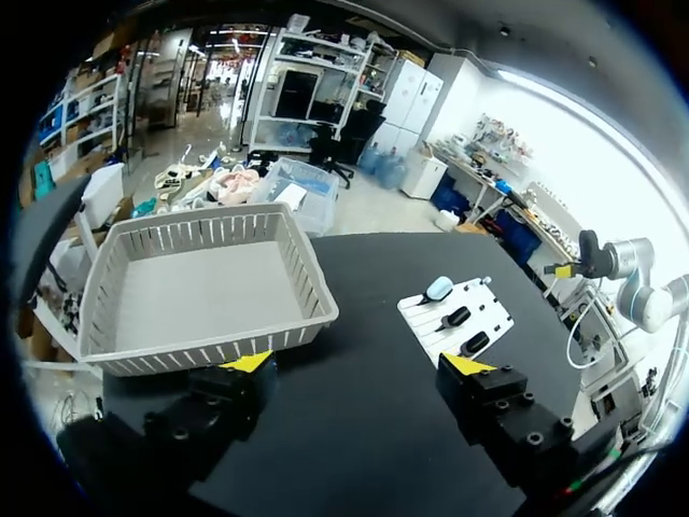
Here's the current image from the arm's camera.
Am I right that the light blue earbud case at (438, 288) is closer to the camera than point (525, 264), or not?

yes

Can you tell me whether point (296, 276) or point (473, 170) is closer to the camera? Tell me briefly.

That's point (296, 276).

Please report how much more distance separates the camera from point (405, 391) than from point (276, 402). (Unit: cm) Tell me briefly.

Point (405, 391) sits 6.1 centimetres further back.

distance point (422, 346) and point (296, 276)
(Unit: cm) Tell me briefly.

That's roughly 22.9 centimetres.

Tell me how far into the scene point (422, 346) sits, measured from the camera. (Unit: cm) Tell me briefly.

About 34.8 centimetres.

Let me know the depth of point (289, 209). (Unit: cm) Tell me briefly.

The camera is 36.4 centimetres from point (289, 209).

